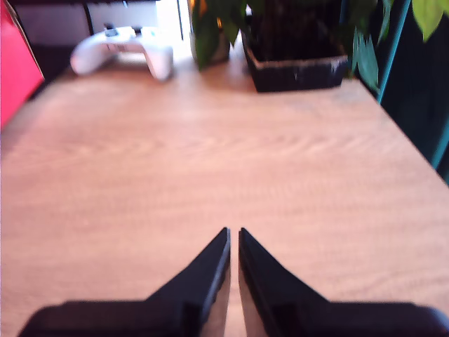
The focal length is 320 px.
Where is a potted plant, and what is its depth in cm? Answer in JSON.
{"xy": [298, 43], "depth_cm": 47.1}
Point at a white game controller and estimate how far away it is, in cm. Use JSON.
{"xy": [100, 47], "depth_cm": 48.0}
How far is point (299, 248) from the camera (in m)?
0.243
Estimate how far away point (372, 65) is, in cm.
48.2
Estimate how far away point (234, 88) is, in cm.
44.5
